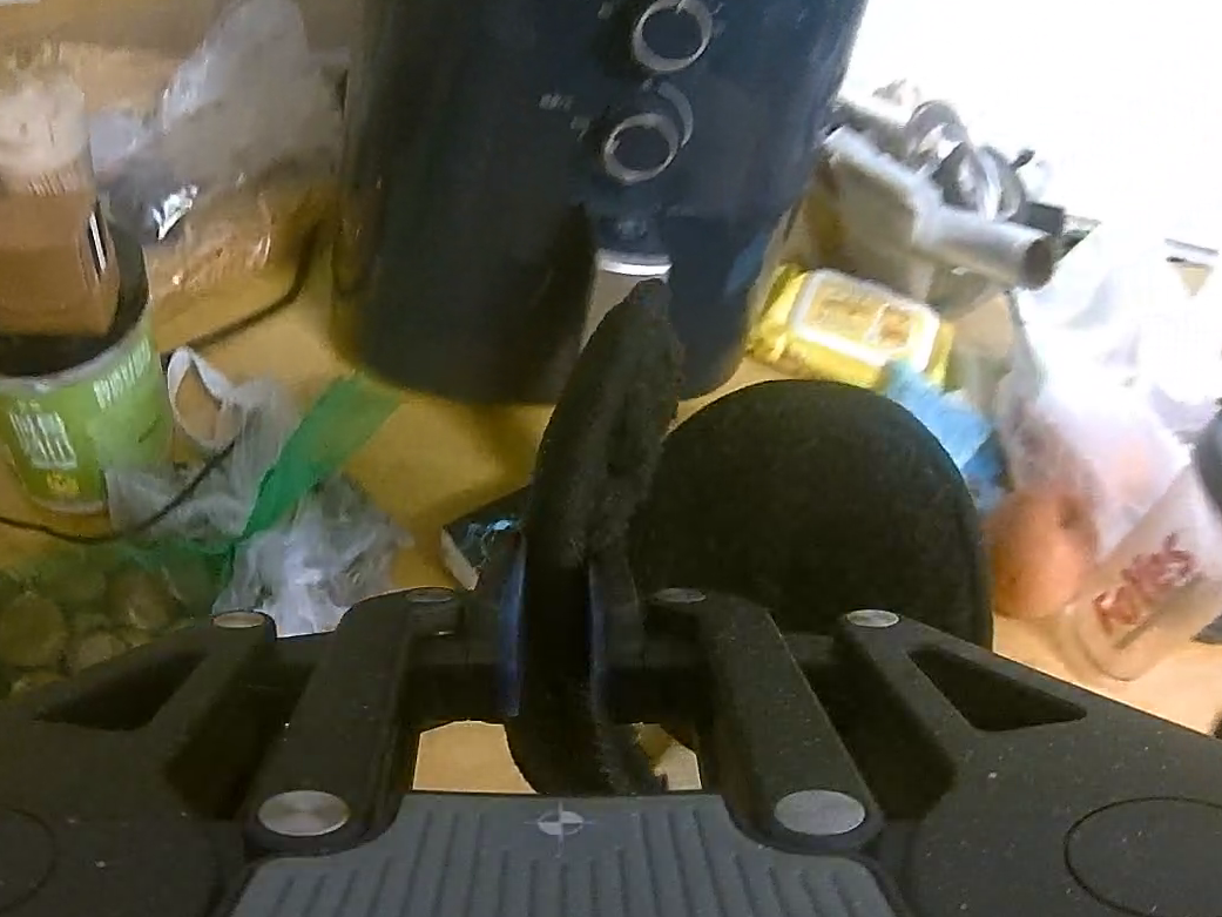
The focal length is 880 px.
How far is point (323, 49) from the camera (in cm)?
55.8
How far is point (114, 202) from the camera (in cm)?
50.0
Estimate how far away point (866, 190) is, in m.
0.516
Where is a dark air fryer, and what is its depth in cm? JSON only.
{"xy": [595, 78], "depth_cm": 34.1}
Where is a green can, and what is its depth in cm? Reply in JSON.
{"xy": [73, 405], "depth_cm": 33.5}
